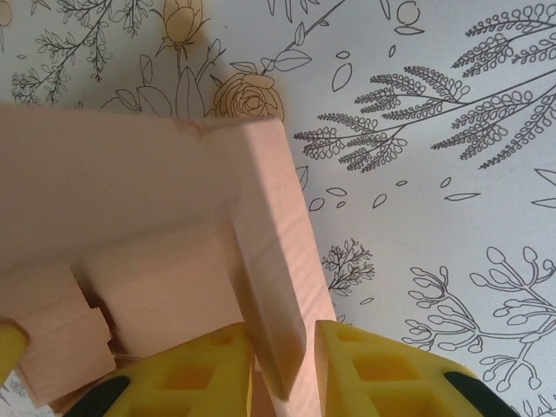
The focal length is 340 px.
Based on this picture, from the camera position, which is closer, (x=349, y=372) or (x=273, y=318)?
(x=349, y=372)

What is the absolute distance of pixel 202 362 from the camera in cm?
7.1

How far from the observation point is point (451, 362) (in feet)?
0.219

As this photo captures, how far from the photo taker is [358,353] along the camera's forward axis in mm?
71

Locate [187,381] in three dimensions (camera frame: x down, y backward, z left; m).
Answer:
(0.037, -0.071, 0.020)

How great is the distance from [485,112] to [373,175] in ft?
0.115

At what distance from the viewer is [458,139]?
96 mm

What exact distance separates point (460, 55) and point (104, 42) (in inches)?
4.95

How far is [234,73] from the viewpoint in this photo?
4.53 inches

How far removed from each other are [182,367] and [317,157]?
74 mm

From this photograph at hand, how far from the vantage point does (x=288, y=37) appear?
105 millimetres

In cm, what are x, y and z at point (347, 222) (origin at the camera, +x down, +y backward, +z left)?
(0.5, -11.7, -2.3)

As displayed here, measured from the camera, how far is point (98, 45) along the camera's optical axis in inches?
5.20

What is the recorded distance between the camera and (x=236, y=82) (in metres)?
0.116

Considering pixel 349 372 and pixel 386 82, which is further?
pixel 386 82

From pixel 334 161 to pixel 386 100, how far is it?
0.024 m

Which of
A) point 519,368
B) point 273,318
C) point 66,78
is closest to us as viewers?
point 273,318
